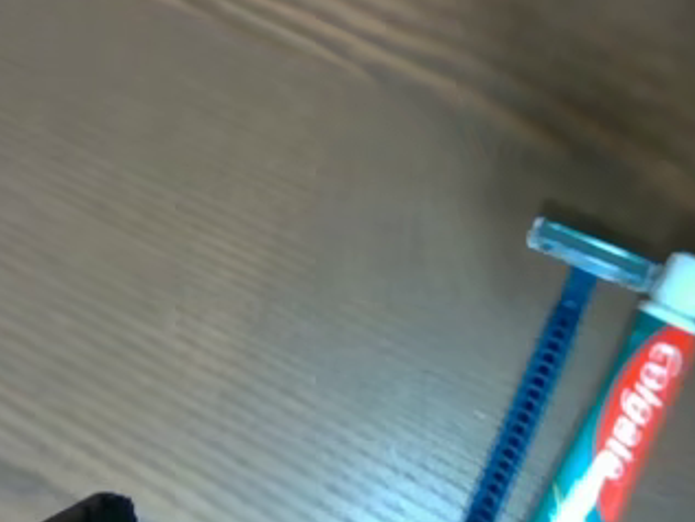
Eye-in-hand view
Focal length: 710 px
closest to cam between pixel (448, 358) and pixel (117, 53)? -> pixel (448, 358)
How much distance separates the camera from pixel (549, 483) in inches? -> 9.1
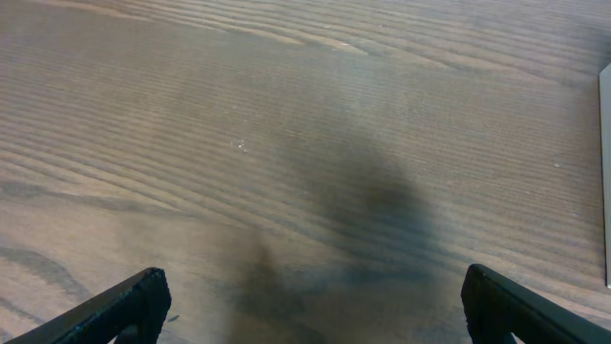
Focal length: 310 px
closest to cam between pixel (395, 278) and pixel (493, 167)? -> pixel (395, 278)
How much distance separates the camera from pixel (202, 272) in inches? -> 7.3
